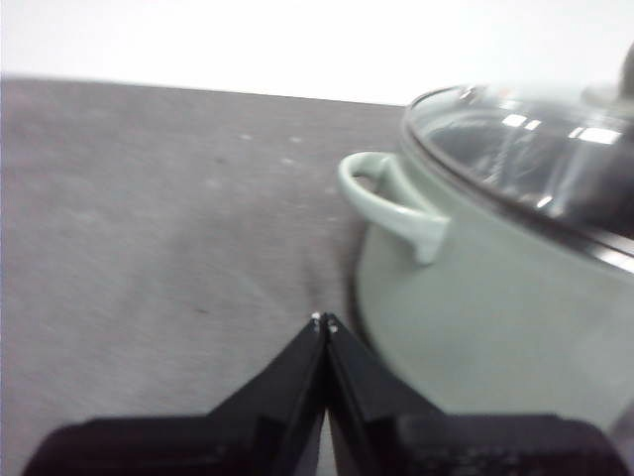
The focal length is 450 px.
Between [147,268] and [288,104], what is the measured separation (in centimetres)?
44.2

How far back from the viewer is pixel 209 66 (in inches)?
27.77

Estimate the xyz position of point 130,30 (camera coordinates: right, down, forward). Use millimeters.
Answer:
(-283, -304, 659)

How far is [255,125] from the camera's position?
60.5 cm

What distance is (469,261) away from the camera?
0.191 metres

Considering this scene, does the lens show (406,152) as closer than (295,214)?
Yes

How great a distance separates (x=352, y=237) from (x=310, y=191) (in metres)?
0.087

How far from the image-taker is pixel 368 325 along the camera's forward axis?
0.270 m

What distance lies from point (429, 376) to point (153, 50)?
652 mm

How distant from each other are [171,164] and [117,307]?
224 millimetres

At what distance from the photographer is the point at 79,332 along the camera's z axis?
0.270 m

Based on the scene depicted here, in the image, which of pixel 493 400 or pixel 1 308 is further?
pixel 1 308

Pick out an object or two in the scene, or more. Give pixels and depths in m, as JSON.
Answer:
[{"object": "side handle", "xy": [393, 207], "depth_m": 0.194}, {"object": "pot", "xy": [495, 288], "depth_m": 0.184}, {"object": "lid", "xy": [534, 155], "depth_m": 0.308}]

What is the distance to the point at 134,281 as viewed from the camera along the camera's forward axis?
315 mm

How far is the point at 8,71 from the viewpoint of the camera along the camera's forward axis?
0.658 metres

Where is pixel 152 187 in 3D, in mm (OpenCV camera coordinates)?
(-163, -48, 427)

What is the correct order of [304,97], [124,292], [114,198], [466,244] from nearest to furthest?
[466,244] < [124,292] < [114,198] < [304,97]

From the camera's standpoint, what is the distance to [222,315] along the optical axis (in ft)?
0.981
